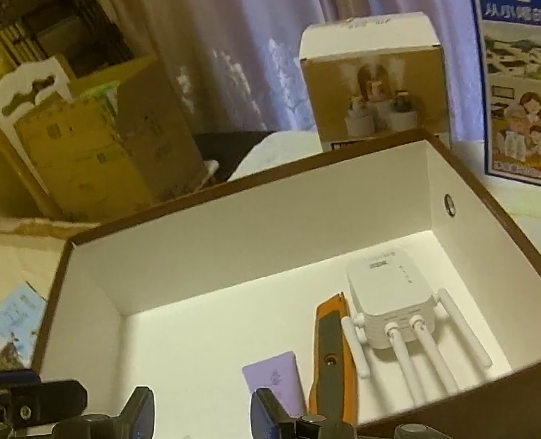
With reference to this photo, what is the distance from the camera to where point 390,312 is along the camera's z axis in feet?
1.050

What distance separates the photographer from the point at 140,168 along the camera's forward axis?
1110 mm

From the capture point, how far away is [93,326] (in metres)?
0.383

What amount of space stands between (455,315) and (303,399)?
0.453 ft

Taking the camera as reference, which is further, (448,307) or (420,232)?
(420,232)

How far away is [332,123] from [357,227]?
0.337 ft

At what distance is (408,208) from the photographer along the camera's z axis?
427 mm

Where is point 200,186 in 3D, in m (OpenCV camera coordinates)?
(-0.205, -0.100, 1.344)

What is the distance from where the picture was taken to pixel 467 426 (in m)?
0.207

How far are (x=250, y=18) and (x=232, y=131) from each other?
1.656ft

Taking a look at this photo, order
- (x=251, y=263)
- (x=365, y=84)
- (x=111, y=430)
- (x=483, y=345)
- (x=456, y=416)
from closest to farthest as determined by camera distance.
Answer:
(x=111, y=430) → (x=456, y=416) → (x=483, y=345) → (x=365, y=84) → (x=251, y=263)

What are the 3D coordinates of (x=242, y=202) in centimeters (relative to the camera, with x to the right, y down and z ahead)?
(-2.4, -1.5, 39.8)

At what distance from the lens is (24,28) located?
1.408 meters

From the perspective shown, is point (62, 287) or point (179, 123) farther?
point (179, 123)

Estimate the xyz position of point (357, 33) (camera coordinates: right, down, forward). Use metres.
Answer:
(0.090, -0.185, 0.421)

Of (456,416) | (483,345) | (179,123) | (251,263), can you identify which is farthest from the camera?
(179,123)

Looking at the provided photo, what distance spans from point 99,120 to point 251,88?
30.60 inches

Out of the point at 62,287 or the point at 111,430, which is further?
the point at 62,287

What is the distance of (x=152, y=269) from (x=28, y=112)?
1048 millimetres

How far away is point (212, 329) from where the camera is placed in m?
0.416

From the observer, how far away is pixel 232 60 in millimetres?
1628

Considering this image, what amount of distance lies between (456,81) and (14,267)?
56.73 inches

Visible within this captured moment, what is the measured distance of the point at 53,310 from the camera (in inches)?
12.81
